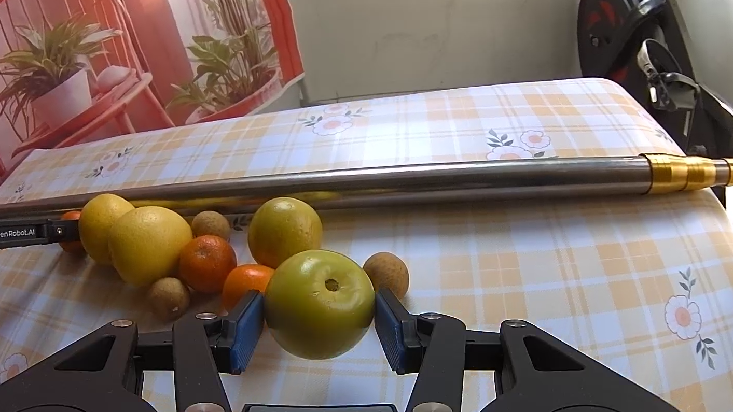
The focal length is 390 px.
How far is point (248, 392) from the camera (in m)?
0.189
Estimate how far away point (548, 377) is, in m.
0.061
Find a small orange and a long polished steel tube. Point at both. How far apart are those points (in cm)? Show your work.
Small orange: pixel (206, 258), depth ~ 23.0 cm
Long polished steel tube: pixel (560, 176), depth ~ 21.9 cm
Offset in the image plane ~ 23.3 cm
Depth offset = 23.0 - 21.9 = 1.1 cm
Distance = sqrt(offset in the image plane**2 + depth offset**2) = sqrt(23.3**2 + 1.1**2) = 23.3 cm
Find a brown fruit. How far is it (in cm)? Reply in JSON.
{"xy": [214, 223], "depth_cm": 26.4}
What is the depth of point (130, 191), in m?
0.309
